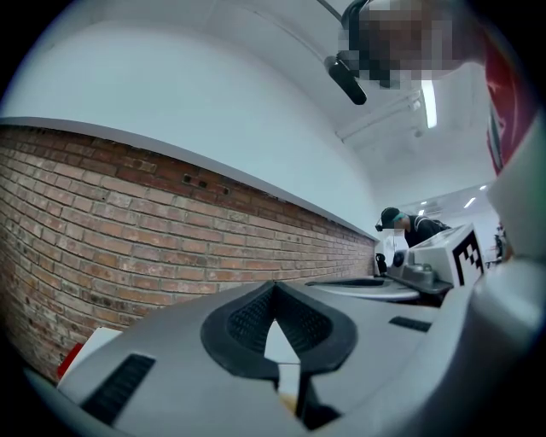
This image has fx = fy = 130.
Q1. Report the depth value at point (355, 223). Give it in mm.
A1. Measured from the camera, point (355, 223) is 1342mm away.

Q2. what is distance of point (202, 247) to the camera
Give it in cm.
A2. The distance from the camera to point (202, 247) is 52.5cm.

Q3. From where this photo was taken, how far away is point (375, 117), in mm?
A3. From the lens, point (375, 117) is about 1187mm away.

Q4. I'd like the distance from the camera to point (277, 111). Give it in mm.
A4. Point (277, 111) sits 843mm from the camera.

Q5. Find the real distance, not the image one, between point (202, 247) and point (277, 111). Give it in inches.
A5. The segment joining point (202, 247) and point (277, 111) has a length of 42.8in.

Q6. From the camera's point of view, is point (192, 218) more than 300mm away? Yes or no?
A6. yes

